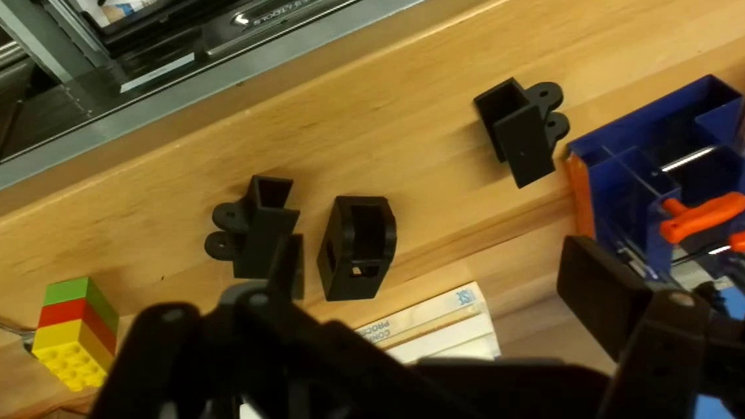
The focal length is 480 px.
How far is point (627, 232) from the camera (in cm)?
45.6
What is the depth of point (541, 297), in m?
0.592
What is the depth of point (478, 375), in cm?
9.2
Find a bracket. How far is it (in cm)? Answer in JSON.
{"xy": [525, 149], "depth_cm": 35.0}
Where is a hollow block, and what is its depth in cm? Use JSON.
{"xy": [346, 253], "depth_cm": 37.3}
